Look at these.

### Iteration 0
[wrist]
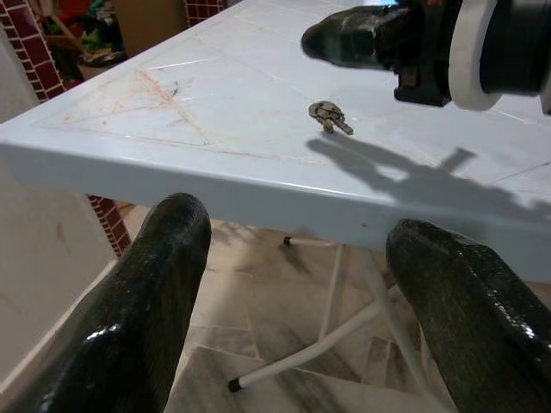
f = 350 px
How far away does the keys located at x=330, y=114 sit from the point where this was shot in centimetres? 28.9 cm.
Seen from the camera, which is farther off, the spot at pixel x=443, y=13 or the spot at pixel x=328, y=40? The spot at pixel x=328, y=40.
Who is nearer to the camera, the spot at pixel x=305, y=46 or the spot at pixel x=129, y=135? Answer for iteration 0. The spot at pixel x=305, y=46.

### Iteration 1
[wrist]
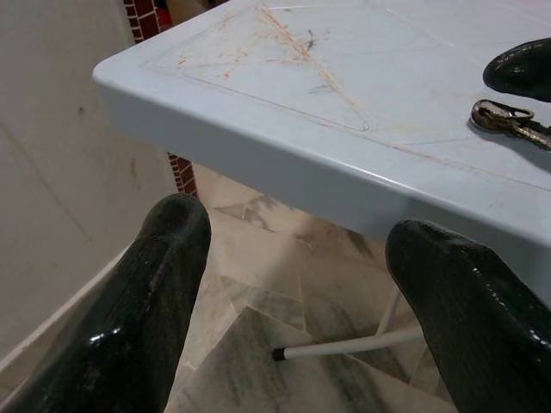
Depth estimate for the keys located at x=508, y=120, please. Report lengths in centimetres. 19.2 cm.

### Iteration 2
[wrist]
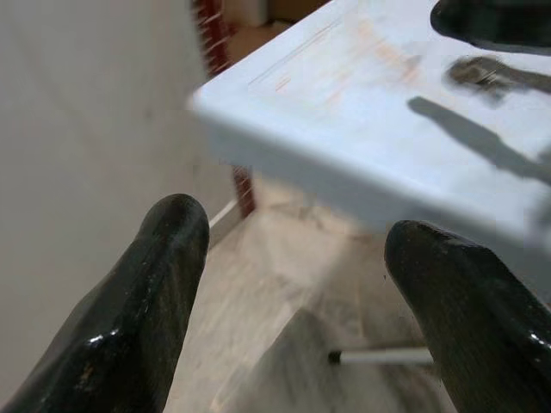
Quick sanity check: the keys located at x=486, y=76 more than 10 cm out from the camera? Yep.
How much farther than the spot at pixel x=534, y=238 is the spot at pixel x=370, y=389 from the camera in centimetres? 63.6 cm.
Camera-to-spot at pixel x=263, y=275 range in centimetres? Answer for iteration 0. 104.1 cm.
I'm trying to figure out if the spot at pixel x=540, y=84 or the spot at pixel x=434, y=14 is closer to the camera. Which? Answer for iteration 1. The spot at pixel x=540, y=84.

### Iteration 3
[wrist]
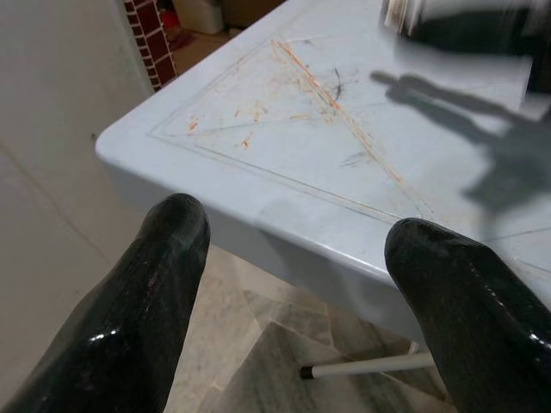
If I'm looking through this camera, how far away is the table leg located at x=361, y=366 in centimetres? 74.5 cm.
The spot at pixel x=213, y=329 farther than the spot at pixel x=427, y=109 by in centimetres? 65.3 cm.
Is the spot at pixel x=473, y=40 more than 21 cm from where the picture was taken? Nope.
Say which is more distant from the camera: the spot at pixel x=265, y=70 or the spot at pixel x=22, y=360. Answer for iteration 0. The spot at pixel x=22, y=360.
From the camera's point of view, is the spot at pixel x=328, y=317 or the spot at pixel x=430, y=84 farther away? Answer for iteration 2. The spot at pixel x=328, y=317.
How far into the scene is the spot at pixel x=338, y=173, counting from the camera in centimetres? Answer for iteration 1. 17.5 cm.
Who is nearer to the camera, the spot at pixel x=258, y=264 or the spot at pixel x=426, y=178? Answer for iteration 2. The spot at pixel x=426, y=178.
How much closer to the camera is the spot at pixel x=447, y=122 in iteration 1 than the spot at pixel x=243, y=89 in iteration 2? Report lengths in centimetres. 4.9 cm.
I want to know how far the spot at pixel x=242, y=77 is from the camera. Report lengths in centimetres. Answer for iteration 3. 25.7 cm.
